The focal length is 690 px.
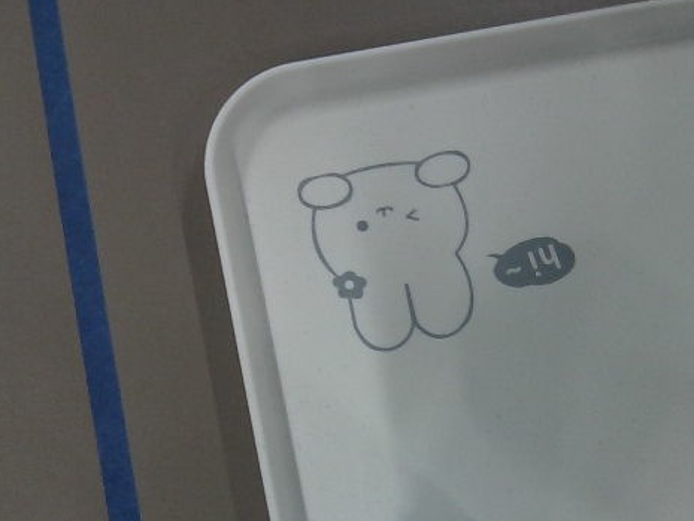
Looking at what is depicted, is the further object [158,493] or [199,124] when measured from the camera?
[199,124]

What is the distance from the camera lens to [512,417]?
235 mm

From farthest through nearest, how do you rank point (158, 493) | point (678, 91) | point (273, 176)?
point (678, 91) → point (273, 176) → point (158, 493)

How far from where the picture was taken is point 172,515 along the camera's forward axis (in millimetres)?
217

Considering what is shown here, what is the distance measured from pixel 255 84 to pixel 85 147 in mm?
62

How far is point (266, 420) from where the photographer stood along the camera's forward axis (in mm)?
225

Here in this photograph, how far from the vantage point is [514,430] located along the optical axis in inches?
9.22

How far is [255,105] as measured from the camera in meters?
0.239

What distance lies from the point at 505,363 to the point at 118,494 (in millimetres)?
135

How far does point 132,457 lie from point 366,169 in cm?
12.5

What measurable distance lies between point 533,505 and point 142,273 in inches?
5.96

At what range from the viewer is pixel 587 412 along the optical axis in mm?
238

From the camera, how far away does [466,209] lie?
0.804 ft

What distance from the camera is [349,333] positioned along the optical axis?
0.765ft

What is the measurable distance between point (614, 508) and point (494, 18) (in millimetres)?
176

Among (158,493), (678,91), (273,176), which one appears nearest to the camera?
(158,493)

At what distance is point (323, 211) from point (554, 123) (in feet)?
0.291

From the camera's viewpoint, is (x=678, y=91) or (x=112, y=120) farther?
(x=678, y=91)

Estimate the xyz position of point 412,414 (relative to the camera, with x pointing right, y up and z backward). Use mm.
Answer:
(22, -51, -231)

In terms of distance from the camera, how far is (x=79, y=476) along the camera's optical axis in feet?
0.710

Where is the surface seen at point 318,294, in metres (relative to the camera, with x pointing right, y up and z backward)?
(-0.010, -0.012, -0.234)

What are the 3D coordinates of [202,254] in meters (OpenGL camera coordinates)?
(-0.049, 0.002, -0.233)
